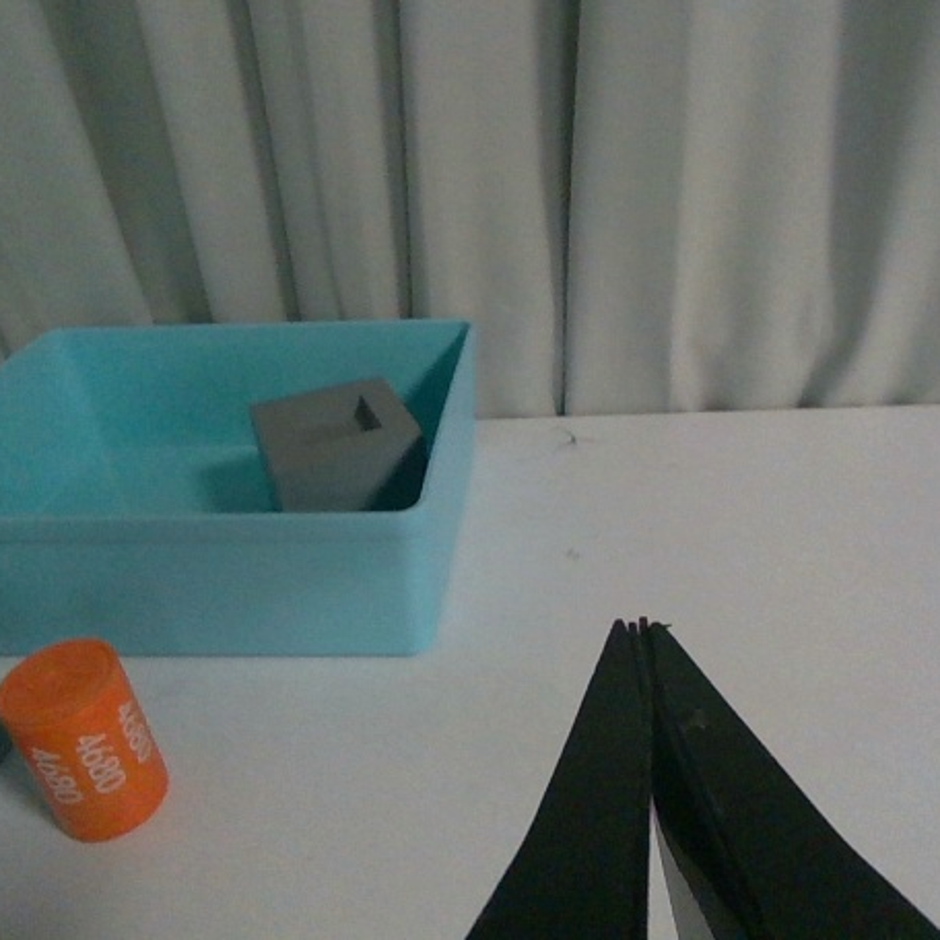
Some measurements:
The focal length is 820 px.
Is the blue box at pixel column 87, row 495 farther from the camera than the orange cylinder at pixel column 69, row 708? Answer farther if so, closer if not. farther
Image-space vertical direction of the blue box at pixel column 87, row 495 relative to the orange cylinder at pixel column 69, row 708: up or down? up
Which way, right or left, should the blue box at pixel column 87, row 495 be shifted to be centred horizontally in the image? right
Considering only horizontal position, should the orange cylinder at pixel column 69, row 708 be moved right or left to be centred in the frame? right
